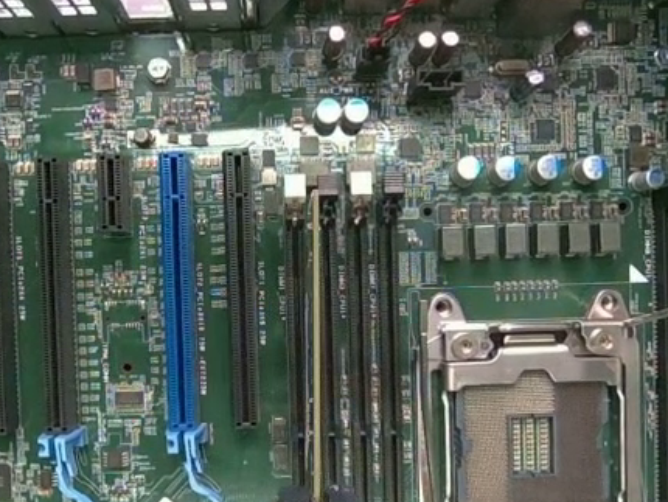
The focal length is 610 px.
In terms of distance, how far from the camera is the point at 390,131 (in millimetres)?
212

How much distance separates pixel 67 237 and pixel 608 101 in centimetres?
18.8

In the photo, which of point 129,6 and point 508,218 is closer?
point 129,6

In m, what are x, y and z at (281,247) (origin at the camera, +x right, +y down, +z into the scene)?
(-0.018, -0.001, 0.206)

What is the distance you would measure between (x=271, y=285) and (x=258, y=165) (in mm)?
40

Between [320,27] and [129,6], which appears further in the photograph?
[320,27]

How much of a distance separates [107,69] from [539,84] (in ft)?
0.47

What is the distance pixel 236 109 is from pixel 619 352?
0.15 meters

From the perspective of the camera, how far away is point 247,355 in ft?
0.64

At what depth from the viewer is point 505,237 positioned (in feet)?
0.68

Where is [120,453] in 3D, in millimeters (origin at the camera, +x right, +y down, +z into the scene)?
(-72, 68, 196)

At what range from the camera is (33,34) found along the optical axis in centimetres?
20.4

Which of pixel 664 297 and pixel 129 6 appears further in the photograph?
pixel 664 297

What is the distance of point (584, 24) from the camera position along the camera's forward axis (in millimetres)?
208

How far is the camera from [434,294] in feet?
0.69

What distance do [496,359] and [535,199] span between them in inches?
2.20

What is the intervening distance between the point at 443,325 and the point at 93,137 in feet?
0.44

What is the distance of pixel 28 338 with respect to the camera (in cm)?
19.6

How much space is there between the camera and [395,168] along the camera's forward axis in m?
0.21

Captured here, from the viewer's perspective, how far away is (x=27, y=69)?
20.3cm

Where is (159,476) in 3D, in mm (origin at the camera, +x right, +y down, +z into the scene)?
(-59, 76, 197)
